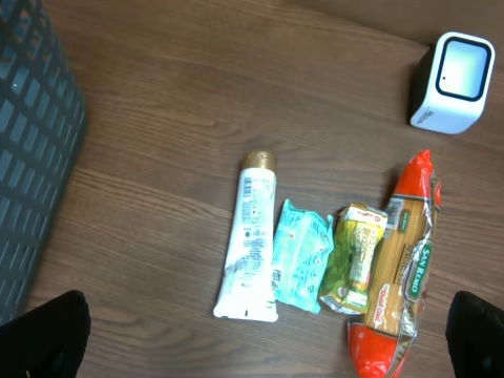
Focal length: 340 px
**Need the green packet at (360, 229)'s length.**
13.8 centimetres

